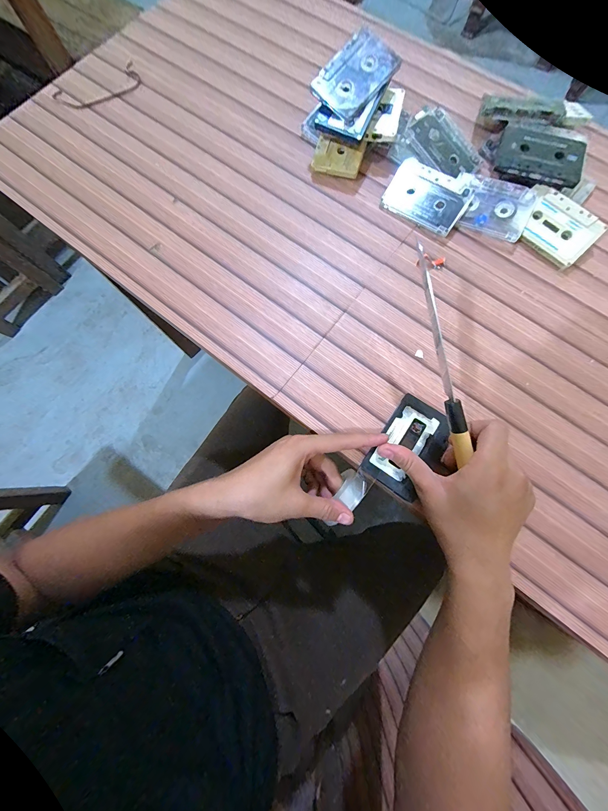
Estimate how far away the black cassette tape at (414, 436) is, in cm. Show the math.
Endpoints: (440, 412), (389, 492)
Actual size ≈ 10.0 cm
Size in pixels = √((440 − 389)² + (492 − 412)²) = 95 px
Focal length ≈ 290 px
Distance = focal length × actual size / size in pixels = 290 × 10.0 / 95 = 30.5 cm
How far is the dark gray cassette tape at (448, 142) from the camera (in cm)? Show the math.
Endpoints: (423, 108), (475, 173)
Actual size ≈ 11.1 cm
Size in pixels = √((475 − 423)² + (173 − 108)²) = 83 px
Distance = focal length × actual size / size in pixels = 290 × 11.1 / 83 = 38.8 cm
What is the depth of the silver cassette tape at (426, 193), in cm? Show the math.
Endpoints: (394, 176), (465, 211)
Actual size ≈ 10.4 cm
Size in pixels = √((465 − 394)² + (211 − 176)²) = 79 px
Distance = focal length × actual size / size in pixels = 290 × 10.4 / 79 = 38.2 cm
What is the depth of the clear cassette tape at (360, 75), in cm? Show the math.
Endpoints: (384, 43), (324, 106)
Actual size ≈ 10.7 cm
Size in pixels = √((384 − 324)² + (106 − 43)²) = 87 px
Distance = focal length × actual size / size in pixels = 290 × 10.7 / 87 = 35.7 cm
